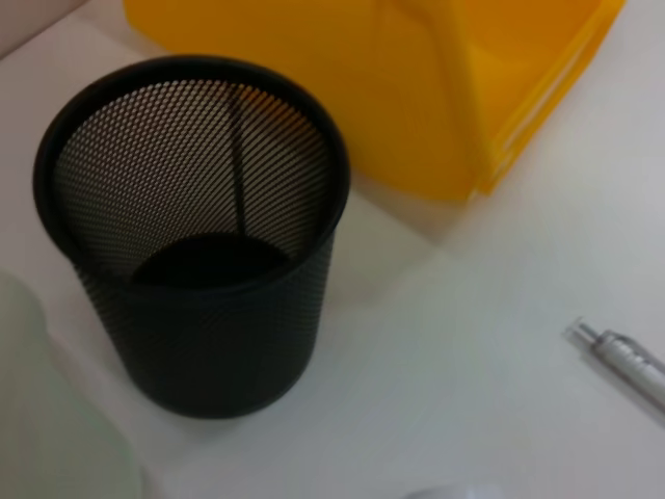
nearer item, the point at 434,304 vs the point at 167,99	point at 167,99
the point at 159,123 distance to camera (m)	0.205
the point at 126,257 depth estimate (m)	0.241
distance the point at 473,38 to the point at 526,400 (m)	0.194
